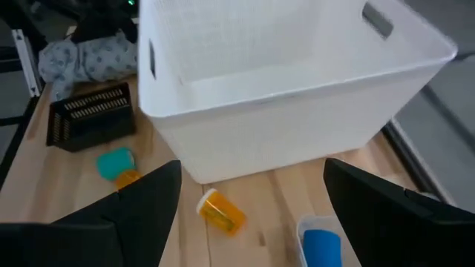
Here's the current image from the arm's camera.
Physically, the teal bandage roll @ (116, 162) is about 6.2 cm in length.
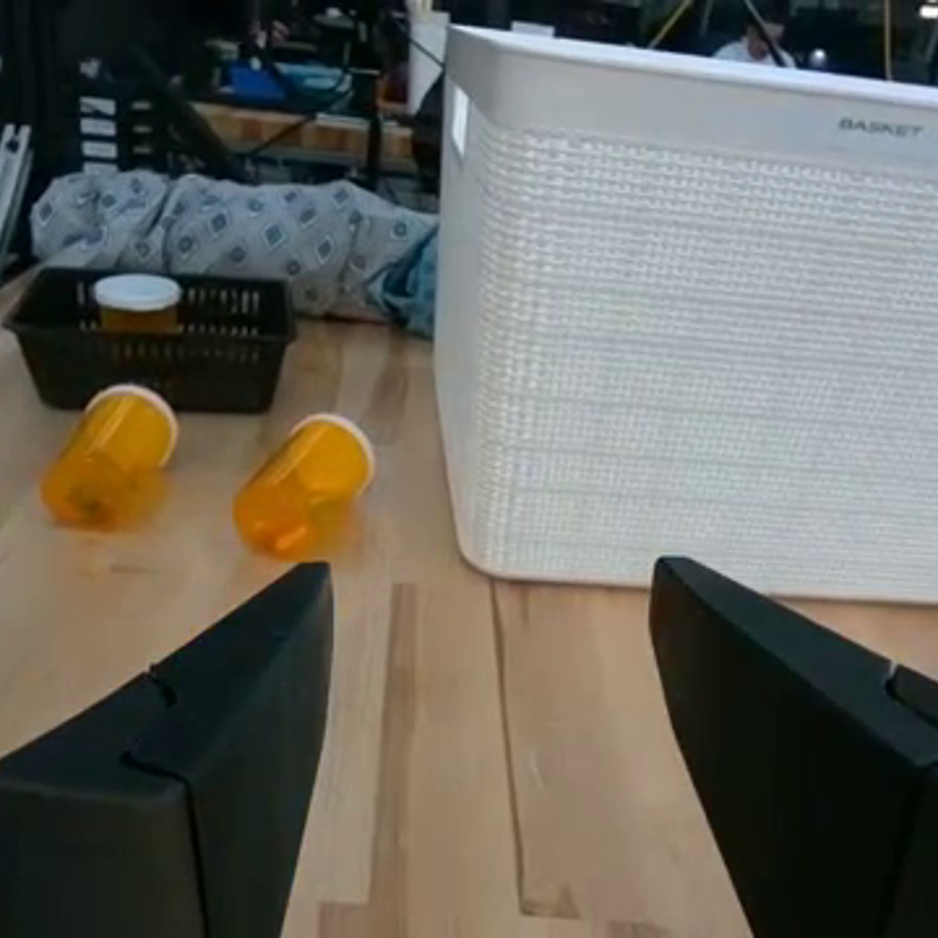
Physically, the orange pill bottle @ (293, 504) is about 7.5 cm in length.
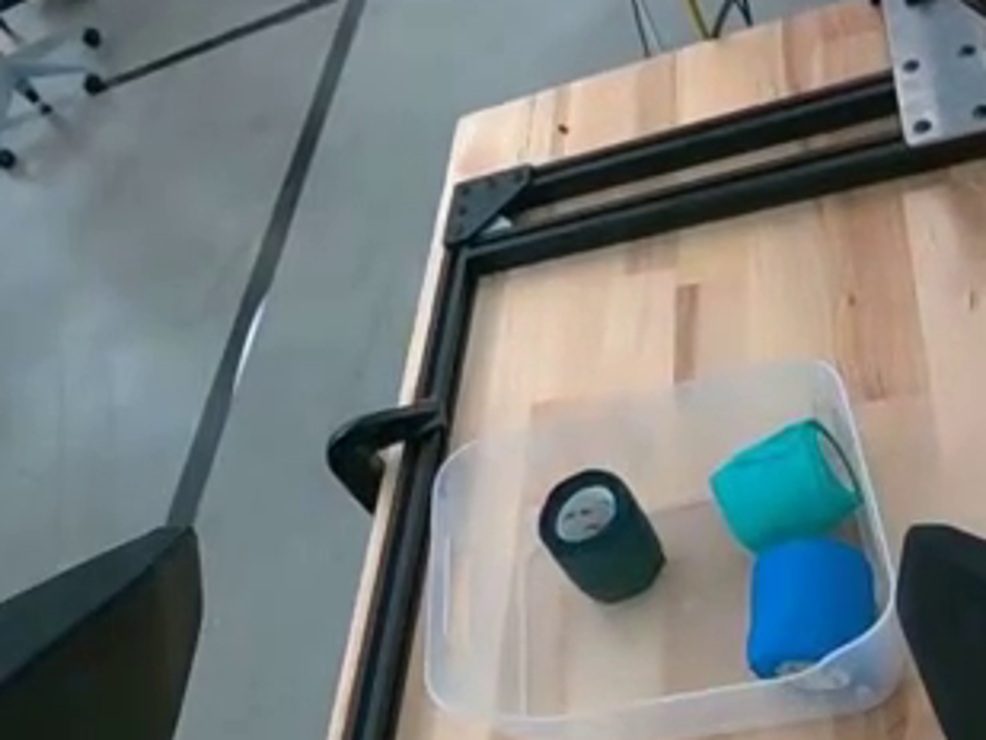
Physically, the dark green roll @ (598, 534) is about 6.7 cm in length.
